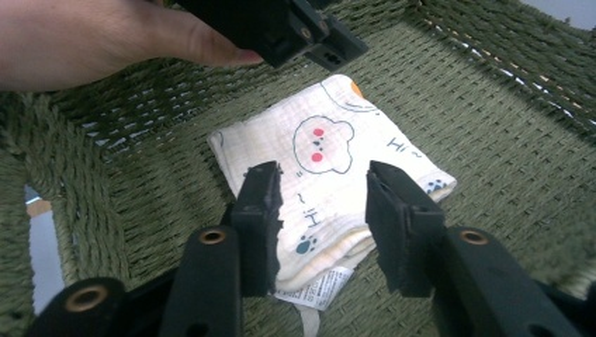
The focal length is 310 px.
1. What's the z-distance of point (281, 108) from the camera?
A) 14.1 centimetres B) 25.8 centimetres
B)
2. Let me know the depth of point (423, 87).
A) 54.3 centimetres B) 29.7 centimetres C) 99.3 centimetres
B)
3. Tell me the distance from the viewpoint to point (224, 31).
A) 11.9 centimetres B) 20.9 centimetres
A)
4. Point (350, 287) and point (231, 77): how much farther off is the second one?
A) 5.4 centimetres B) 8.8 centimetres
B)
5. Point (99, 17) and point (58, 201): which is further from the camera?
A) point (58, 201) B) point (99, 17)
A)
6. In the actual world, point (231, 77) is how far from point (99, 17)?
A) 9.8 centimetres B) 15.0 centimetres
B)
